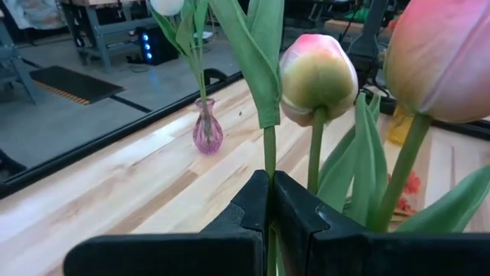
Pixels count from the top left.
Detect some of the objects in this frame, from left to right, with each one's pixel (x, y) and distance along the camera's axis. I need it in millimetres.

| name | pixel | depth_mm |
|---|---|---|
| grey metal workbench | [9, 53] | 2329 |
| black floor mat | [83, 89] | 2825 |
| grey metal workbench | [89, 37] | 3253 |
| black computer tower | [156, 49] | 3458 |
| pink glass vase | [207, 132] | 490 |

